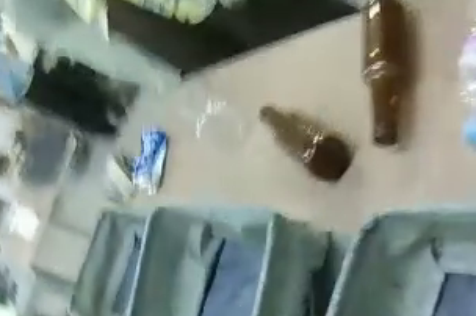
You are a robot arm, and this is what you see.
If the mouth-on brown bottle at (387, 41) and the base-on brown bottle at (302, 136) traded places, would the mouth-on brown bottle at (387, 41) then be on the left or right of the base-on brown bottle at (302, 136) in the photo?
left
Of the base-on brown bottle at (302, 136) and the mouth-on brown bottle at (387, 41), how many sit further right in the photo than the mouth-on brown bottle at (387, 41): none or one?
none
